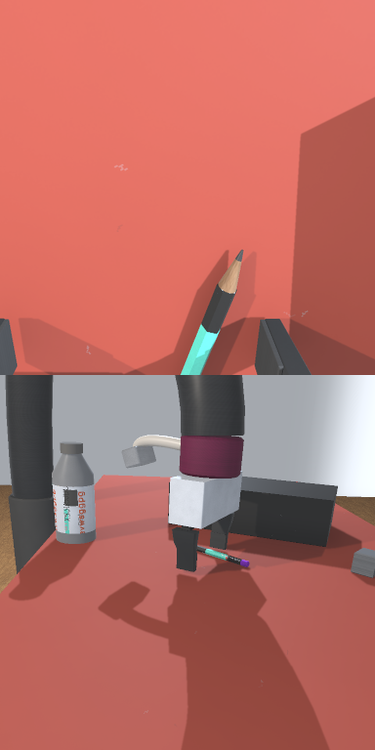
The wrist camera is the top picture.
Please tell me the depth of the pencil at (213, 319) as seen from the camera. (Unit: centimetres) Format: JSON
Answer: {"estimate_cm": 12.6}
distance camera the surface at (371, 247)
(Unit: centimetres) Format: JSON
Answer: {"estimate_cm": 12.8}
which is deeper the surface at (340, 347) or the surface at (64, 123)
Format: JSON
Answer: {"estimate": "surface at (340, 347)"}
Work out how far the surface at (208, 66) is from the camera's viewpoint. (Unit: centimetres) Format: JSON
Answer: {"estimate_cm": 10.4}
what depth is the surface at (70, 286) at
(Unit: centimetres) Format: JSON
Answer: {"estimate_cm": 12.8}
How far does the camera sit from the surface at (74, 230) (centimetres)? Format: JSON
Answer: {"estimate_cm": 12.0}
How far back from the lens is the surface at (29, 88) (centimetres)? Format: JSON
Answer: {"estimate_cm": 10.3}
